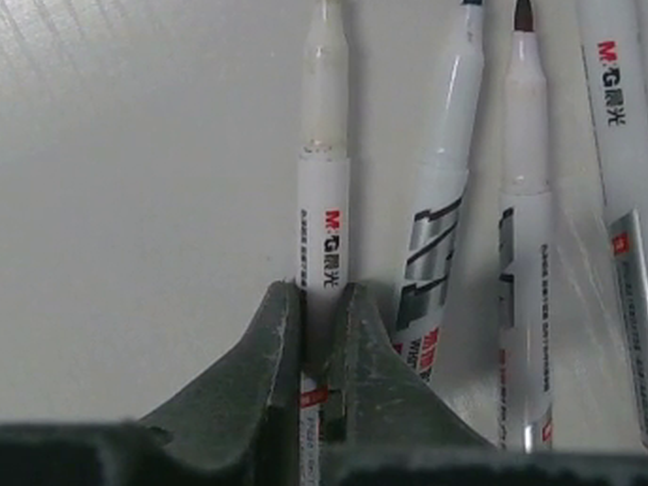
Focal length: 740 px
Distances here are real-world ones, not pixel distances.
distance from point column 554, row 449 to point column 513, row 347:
2.8 cm
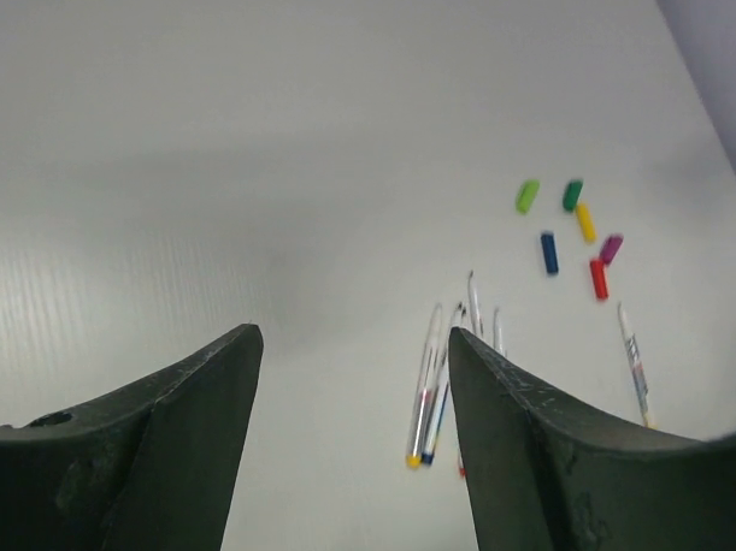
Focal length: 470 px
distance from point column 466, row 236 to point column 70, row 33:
35.0 cm
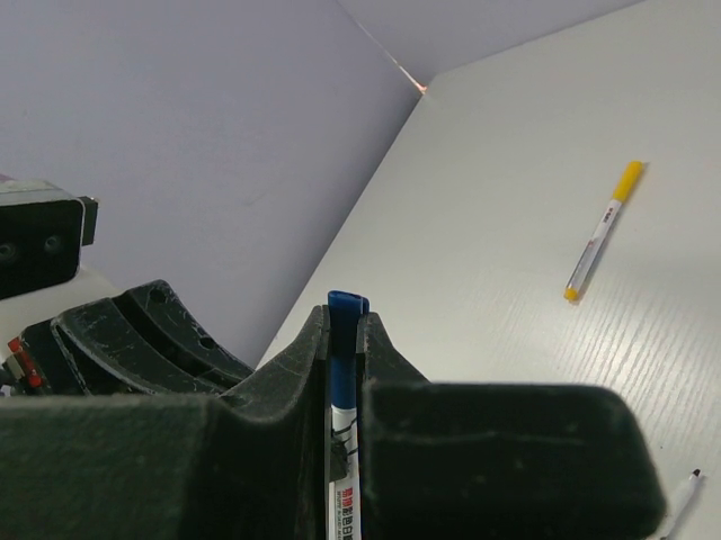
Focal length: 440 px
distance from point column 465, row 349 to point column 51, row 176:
59.4 cm
